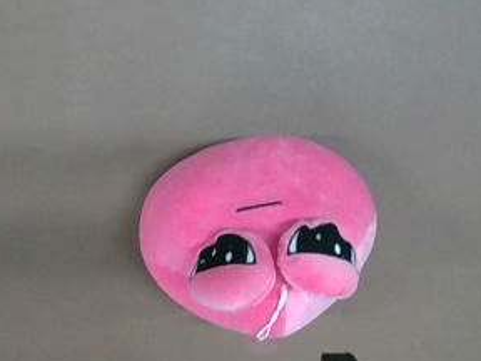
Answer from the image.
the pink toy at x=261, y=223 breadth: 17.8 cm.
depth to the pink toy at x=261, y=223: 46.5 cm.
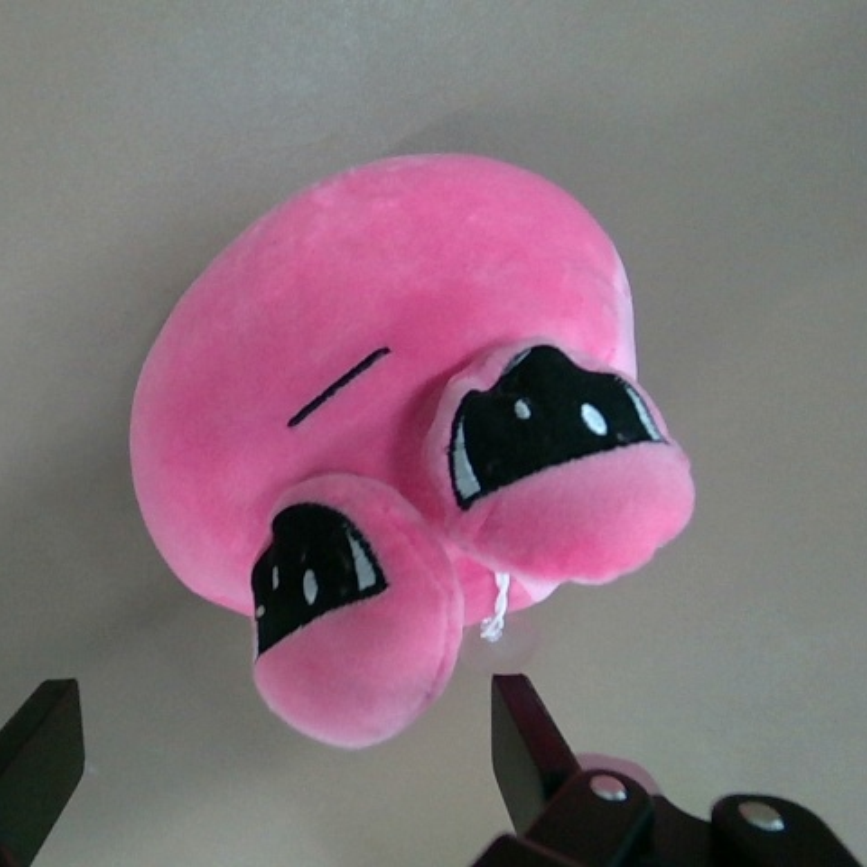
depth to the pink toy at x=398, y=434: 17.7 cm.
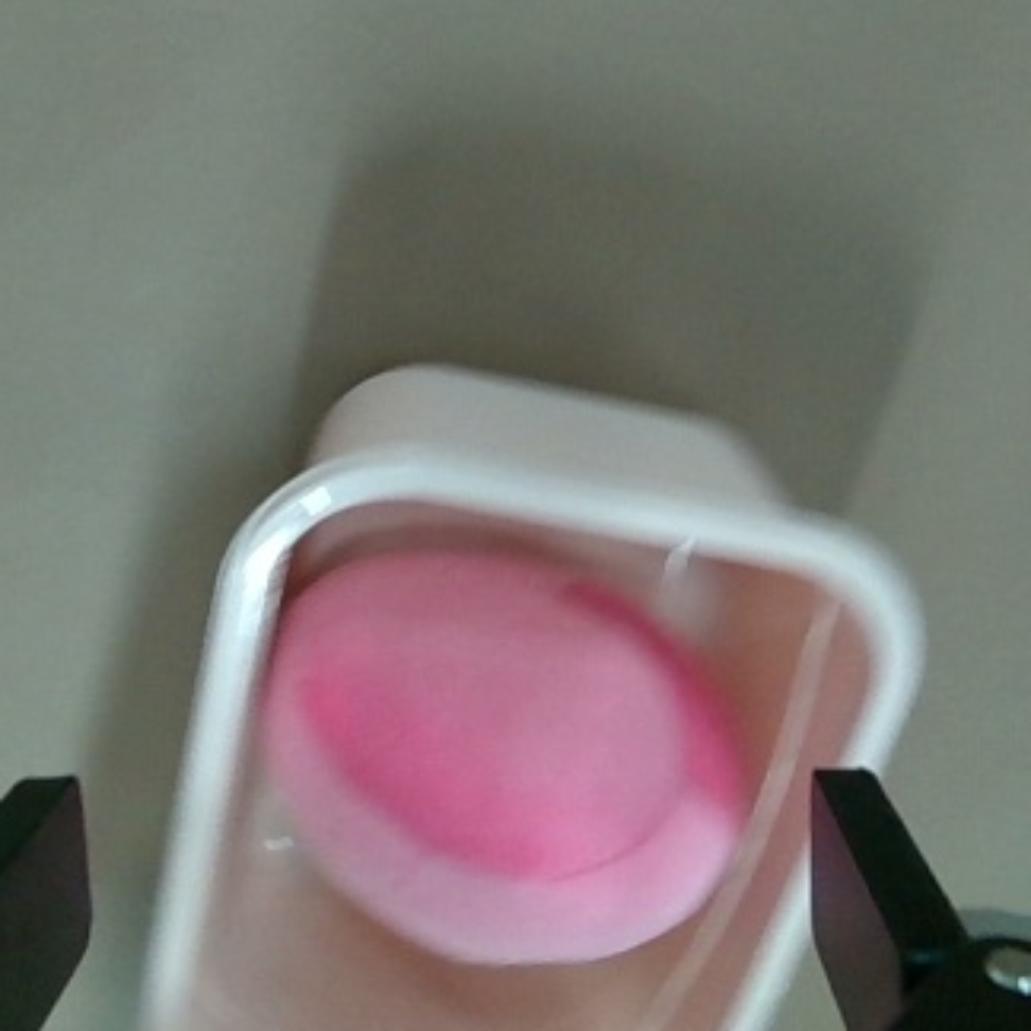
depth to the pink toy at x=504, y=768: 41.8 cm.
